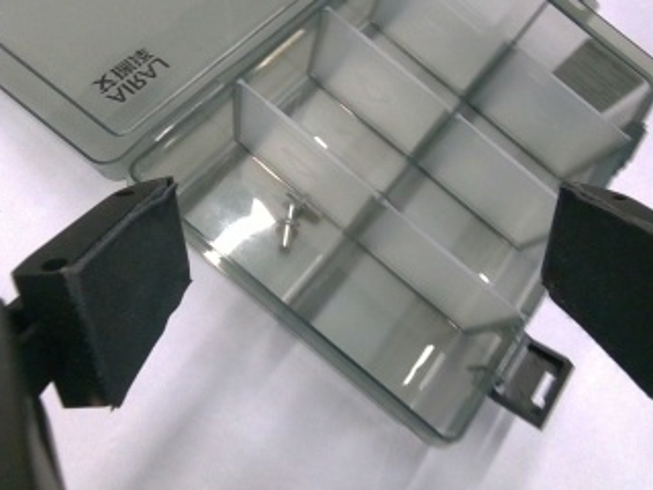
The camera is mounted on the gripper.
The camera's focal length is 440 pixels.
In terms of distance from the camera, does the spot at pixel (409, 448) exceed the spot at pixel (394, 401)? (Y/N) Y.
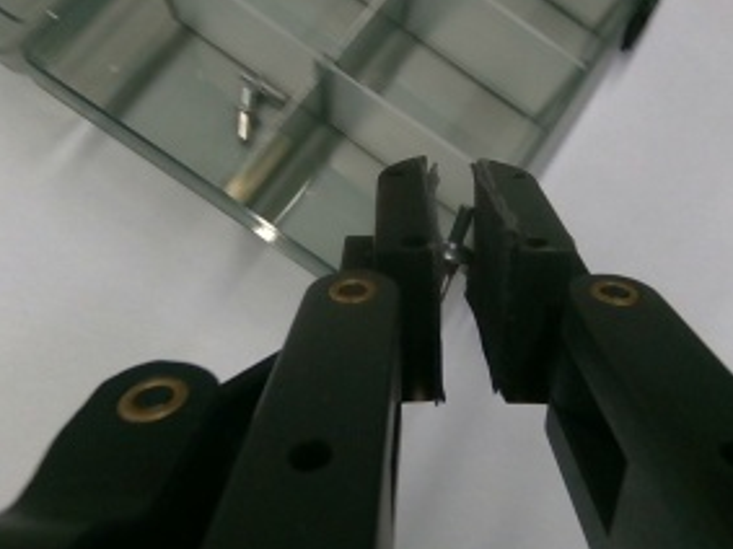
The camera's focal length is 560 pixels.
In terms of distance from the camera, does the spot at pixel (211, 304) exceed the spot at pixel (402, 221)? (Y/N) Y.
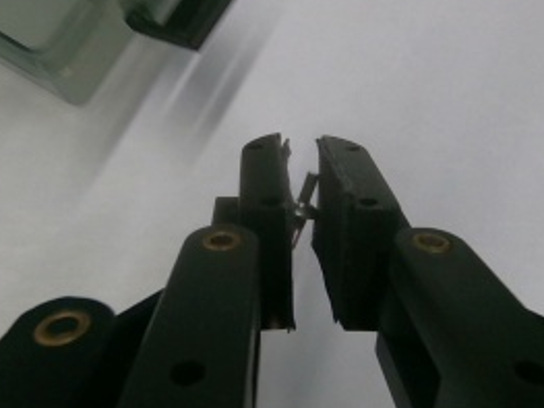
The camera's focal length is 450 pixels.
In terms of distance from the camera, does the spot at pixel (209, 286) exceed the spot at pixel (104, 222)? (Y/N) N.
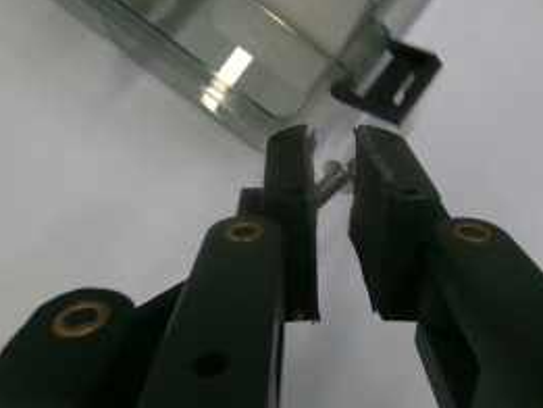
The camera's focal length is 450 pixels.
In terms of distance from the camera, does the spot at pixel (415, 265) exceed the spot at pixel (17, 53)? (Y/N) N.
